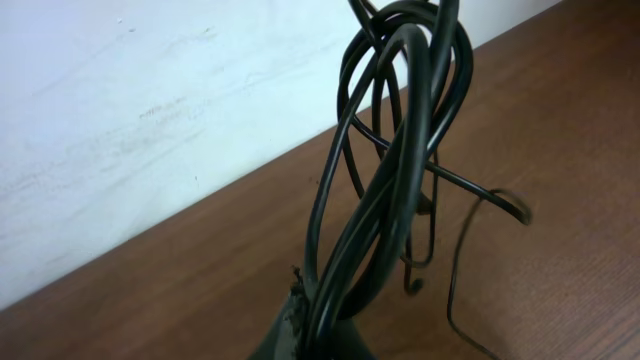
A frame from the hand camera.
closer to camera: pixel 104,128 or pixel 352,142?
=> Pixel 104,128 is in front.
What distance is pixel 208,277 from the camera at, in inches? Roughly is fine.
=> Roughly 15 inches.
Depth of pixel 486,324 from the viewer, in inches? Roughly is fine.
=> It's about 12 inches away.
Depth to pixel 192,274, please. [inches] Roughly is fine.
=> Looks like 15 inches.
